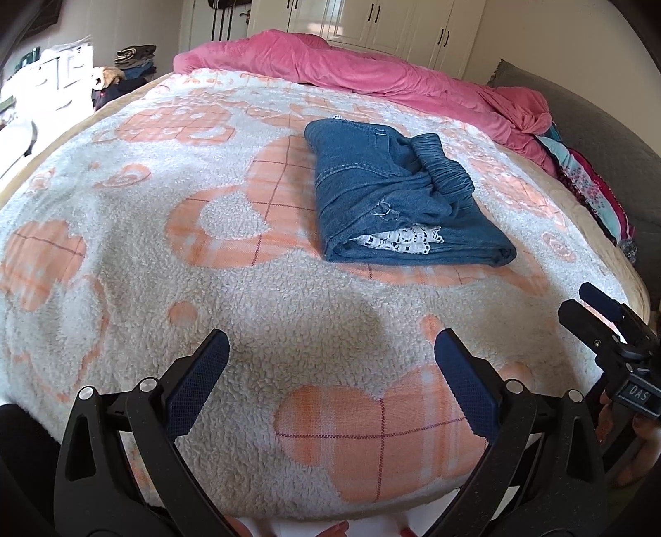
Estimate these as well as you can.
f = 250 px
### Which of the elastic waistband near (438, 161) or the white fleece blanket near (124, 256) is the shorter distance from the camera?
It's the white fleece blanket.

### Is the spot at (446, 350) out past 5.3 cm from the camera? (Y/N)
Y.

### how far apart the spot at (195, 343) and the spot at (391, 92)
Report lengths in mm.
880 mm

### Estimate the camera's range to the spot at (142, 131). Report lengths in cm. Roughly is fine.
Maybe 26 cm.

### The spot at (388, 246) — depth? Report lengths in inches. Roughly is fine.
Approximately 7 in.

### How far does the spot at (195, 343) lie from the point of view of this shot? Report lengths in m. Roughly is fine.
Close to 0.11 m.

